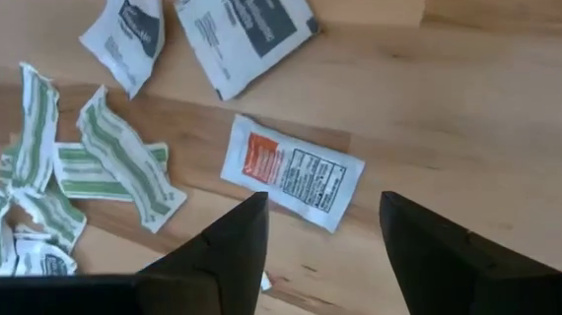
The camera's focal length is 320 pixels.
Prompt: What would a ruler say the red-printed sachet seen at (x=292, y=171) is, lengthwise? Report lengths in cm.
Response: About 6.3 centimetres

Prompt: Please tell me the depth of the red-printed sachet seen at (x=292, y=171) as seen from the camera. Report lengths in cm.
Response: About 14.1 centimetres

